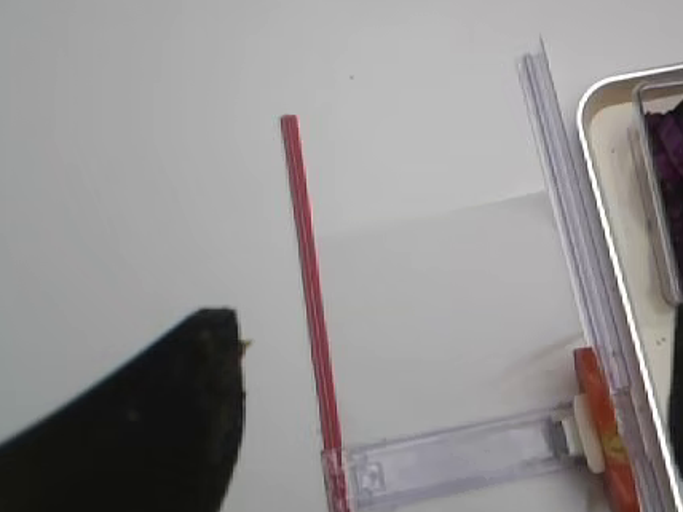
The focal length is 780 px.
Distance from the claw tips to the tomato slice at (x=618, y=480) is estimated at 31.2 centimeters.
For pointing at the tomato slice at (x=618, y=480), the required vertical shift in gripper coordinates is down.
